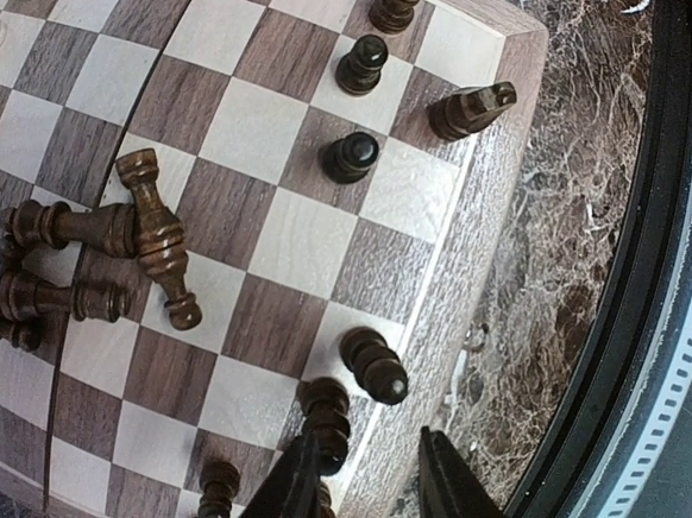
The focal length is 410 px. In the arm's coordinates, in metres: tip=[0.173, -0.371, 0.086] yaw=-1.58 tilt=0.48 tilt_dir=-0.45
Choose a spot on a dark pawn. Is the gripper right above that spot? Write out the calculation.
Dark pawn: at (376, 366)
Going straight down, the gripper lands at: (345, 400)
Offset right in the image ~ 0.006 m
Offset up in the image ~ 0.018 m
Image right, in the arm's axes = (cos(yaw), sin(yaw)) = (cos(-1.58), sin(-1.58)) = (-0.009, -1.000)
Image up, in the arm's axes = (-sin(yaw), cos(yaw)) = (1.000, -0.009)
Move = offset right * image right + offset up * image up = 0.006 * (-0.009, -1.000) + 0.018 * (1.000, -0.009) = (0.018, -0.006) m
Target = tip + move = (0.173, -0.371) + (0.018, -0.006) = (0.191, -0.377) m
Length of the move = sqrt(0.018**2 + (-0.006)**2) = 0.019 m
Lined up (within 0.02 m)? 0.019 < 0.02, so yes
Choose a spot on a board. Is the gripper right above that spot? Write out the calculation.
Board: at (201, 57)
Going straight down, the gripper lands at: (345, 400)
Offset right in the image ~ -0.048 m
Offset up in the image ~ 0.118 m
Image right, in the arm's axes = (cos(yaw), sin(yaw)) = (cos(-1.58), sin(-1.58)) = (-0.009, -1.000)
Image up, in the arm's axes = (-sin(yaw), cos(yaw)) = (1.000, -0.009)
Move = offset right * image right + offset up * image up = -0.048 * (-0.009, -1.000) + 0.118 * (1.000, -0.009) = (0.118, 0.047) m
Target = tip + move = (0.173, -0.371) + (0.118, 0.047) = (0.291, -0.324) m
Length of the move = sqrt(0.118**2 + 0.047**2) = 0.127 m
Lined up (within 0.02 m)? 0.127 >= 0.02, so no
